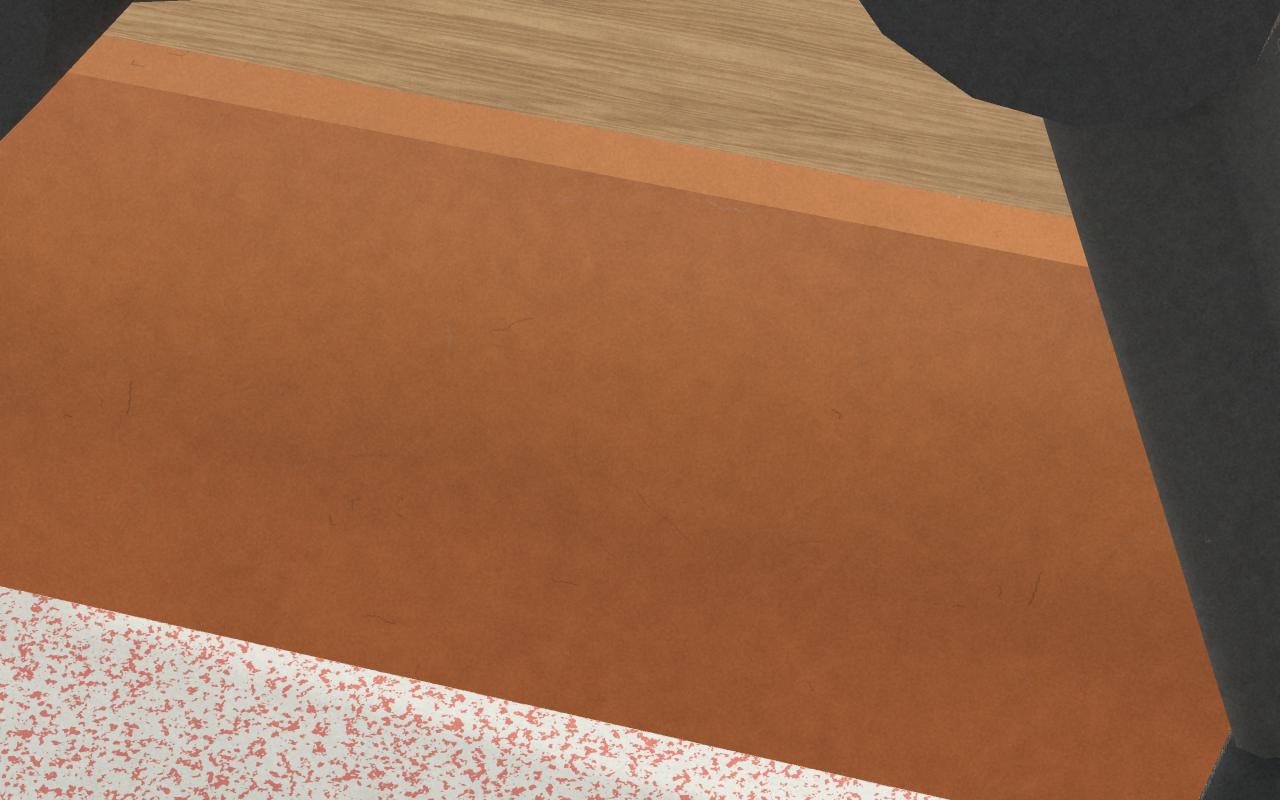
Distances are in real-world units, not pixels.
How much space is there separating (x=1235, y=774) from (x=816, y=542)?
0.993ft

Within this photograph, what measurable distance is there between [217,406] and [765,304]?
0.660 ft

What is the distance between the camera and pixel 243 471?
1.203 meters

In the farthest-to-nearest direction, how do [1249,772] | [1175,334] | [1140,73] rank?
[1249,772]
[1175,334]
[1140,73]

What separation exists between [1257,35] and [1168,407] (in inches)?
4.68

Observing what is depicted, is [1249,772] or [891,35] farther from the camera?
[1249,772]

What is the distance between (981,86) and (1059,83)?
0.017 m

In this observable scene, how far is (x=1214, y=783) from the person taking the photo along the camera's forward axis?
863 mm

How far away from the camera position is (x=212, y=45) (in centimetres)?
271.8

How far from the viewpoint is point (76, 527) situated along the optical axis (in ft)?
4.090

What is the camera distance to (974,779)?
1.195 metres

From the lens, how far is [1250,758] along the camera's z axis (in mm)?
857

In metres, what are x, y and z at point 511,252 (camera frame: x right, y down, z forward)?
(-0.038, -0.044, 1.103)

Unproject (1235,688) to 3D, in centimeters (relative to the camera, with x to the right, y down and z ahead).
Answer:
(13.6, 6.6, 84.5)

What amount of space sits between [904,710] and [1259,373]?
42.5cm

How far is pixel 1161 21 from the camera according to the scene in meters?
0.705

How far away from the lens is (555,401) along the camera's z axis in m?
1.139

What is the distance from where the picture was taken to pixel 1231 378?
30.56 inches

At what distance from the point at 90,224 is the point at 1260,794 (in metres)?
0.462

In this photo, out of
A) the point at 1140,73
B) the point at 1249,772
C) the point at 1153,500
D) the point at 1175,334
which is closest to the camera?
the point at 1140,73

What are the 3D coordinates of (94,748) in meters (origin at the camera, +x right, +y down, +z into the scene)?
(-0.156, 0.100, 1.060)

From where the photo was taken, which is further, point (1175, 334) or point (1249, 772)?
point (1249, 772)

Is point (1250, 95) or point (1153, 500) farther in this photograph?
point (1153, 500)
